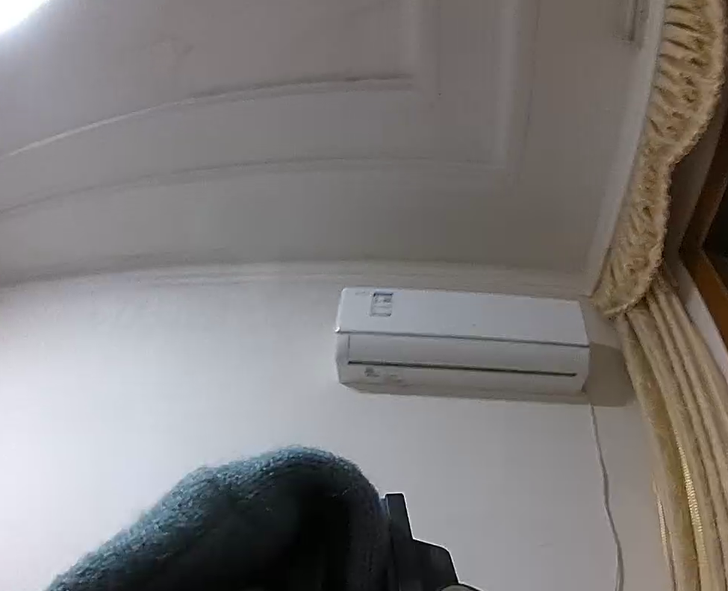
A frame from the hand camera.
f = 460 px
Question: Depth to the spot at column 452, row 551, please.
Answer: Approx. 1.1 metres

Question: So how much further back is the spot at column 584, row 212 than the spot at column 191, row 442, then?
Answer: Approx. 0.4 metres

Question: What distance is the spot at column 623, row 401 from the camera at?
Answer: Approx. 1.5 metres

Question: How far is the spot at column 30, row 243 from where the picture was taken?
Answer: Approx. 2.2 metres

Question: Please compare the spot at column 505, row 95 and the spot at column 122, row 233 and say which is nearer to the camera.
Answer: The spot at column 505, row 95

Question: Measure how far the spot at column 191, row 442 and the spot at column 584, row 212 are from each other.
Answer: Approx. 1.8 metres

